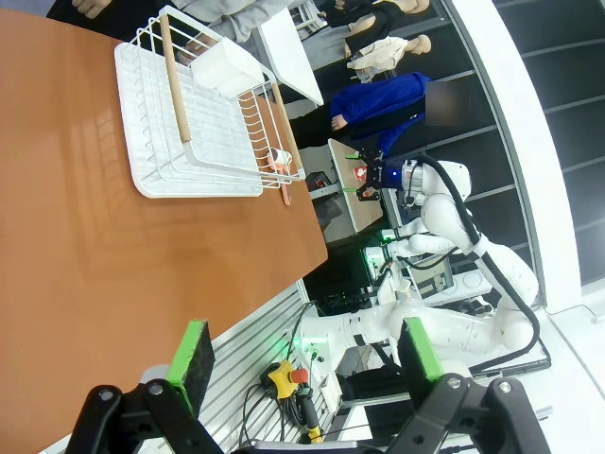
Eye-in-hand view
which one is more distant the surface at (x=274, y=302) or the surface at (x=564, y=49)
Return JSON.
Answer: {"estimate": "surface at (x=564, y=49)"}
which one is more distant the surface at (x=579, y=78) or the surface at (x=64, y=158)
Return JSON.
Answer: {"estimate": "surface at (x=579, y=78)"}
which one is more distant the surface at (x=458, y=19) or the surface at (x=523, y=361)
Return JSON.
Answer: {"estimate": "surface at (x=458, y=19)"}
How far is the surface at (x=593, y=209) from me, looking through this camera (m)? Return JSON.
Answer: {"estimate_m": 3.07}
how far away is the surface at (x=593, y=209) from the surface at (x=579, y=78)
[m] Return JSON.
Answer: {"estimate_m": 1.59}
